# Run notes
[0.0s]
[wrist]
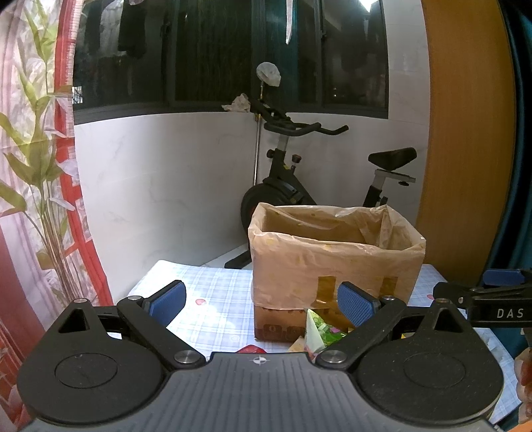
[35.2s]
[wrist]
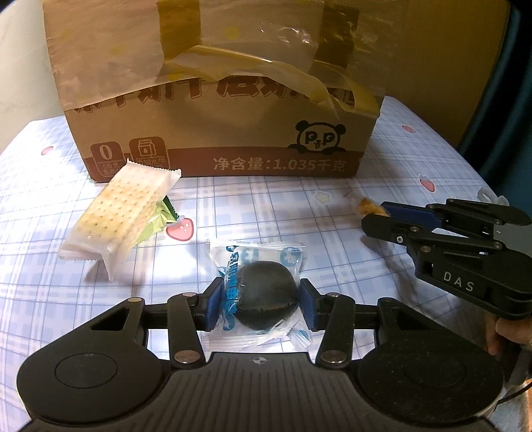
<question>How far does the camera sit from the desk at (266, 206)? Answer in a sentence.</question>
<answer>It's about 20.5 centimetres away.</answer>
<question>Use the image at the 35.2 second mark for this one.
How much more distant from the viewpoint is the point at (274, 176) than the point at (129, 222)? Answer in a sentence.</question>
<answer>The point at (274, 176) is farther by 7.8 centimetres.</answer>
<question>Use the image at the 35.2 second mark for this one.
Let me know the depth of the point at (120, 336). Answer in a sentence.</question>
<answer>It's 6.2 centimetres away.</answer>
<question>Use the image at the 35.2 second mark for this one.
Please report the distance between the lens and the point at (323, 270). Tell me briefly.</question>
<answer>17.3 centimetres from the camera.</answer>
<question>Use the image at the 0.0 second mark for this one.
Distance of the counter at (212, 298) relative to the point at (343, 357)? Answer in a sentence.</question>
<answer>It's about 55.3 centimetres.</answer>
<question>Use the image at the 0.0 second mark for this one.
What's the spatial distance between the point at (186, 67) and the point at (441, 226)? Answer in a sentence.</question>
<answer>The distance is about 157.8 centimetres.</answer>
